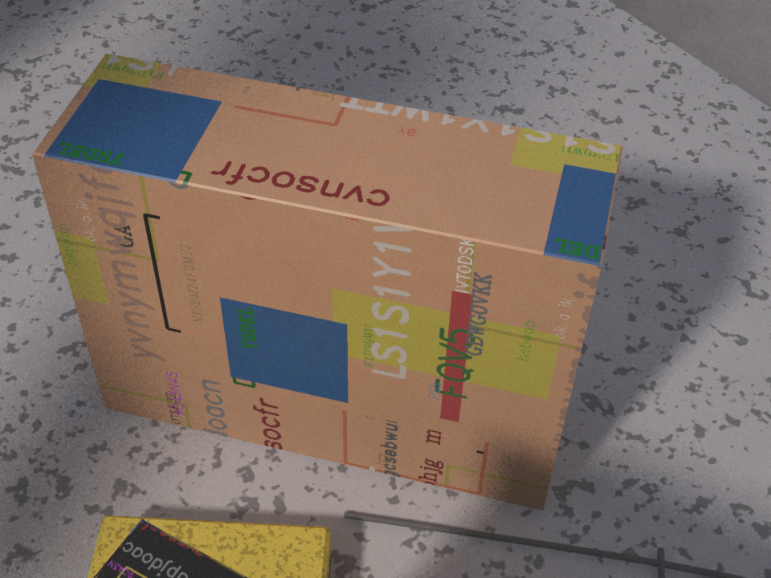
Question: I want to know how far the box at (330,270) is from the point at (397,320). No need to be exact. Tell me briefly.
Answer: Somewhere around 3cm.

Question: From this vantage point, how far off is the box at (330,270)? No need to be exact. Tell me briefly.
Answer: Somewhere near 43cm.

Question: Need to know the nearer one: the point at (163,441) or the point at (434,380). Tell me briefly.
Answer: It's the point at (434,380).

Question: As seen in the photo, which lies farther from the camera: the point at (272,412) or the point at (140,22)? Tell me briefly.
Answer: The point at (140,22), I'd say.

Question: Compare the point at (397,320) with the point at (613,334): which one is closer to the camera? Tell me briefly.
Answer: Pretty sure it's the point at (397,320).

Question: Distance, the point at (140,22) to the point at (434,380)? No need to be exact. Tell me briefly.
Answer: Roughly 42cm in a straight line.

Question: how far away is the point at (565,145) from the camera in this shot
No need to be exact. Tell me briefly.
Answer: 43cm.

